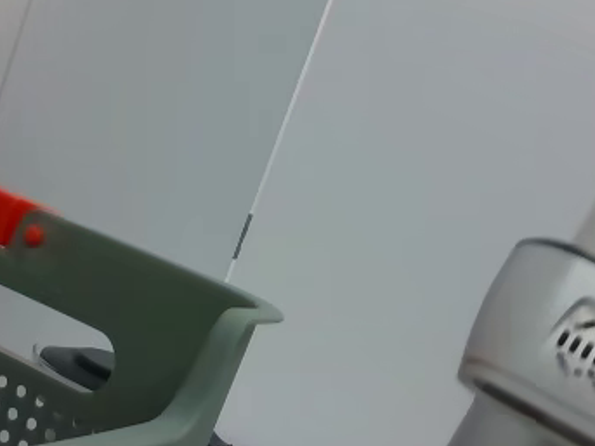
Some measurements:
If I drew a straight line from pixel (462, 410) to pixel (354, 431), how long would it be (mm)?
95
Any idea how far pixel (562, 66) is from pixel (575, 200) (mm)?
109
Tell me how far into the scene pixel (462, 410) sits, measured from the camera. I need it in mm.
906
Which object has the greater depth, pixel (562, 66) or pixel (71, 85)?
pixel (562, 66)
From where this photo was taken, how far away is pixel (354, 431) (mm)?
933
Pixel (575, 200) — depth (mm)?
887
